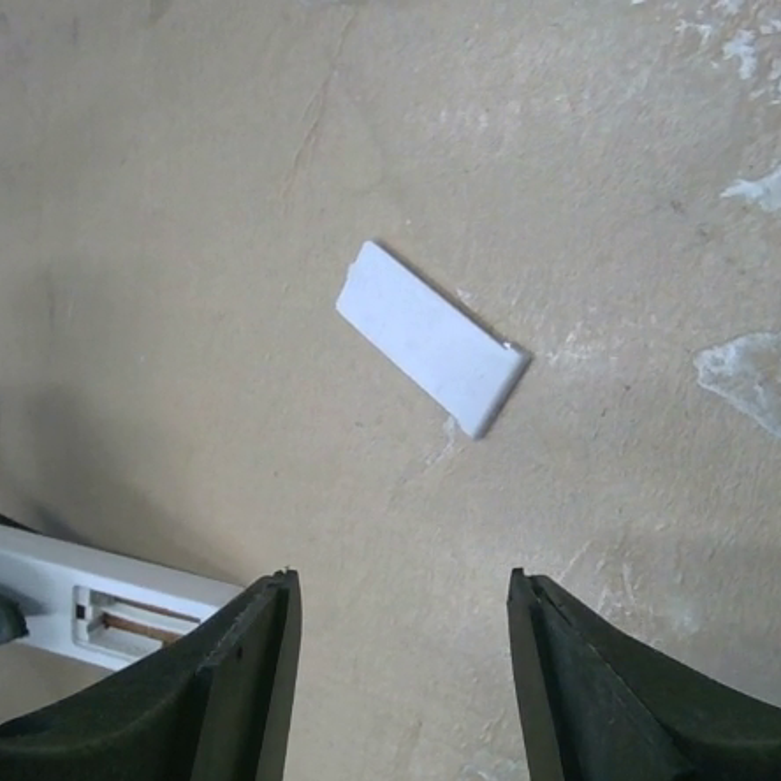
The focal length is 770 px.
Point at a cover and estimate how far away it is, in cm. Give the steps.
Pixel: (431, 340)
Edges: (400, 370), (450, 303)
Size in pixels = √((450 − 400)² + (370 − 303)²) = 84 px
Actual size ≈ 2.4 cm
Distance = focal length × actual size ÷ size in pixels = 770 × 2.4 ÷ 84 = 22.0 cm
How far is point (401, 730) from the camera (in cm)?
23.3
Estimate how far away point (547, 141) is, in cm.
18.4
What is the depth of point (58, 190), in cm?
32.5
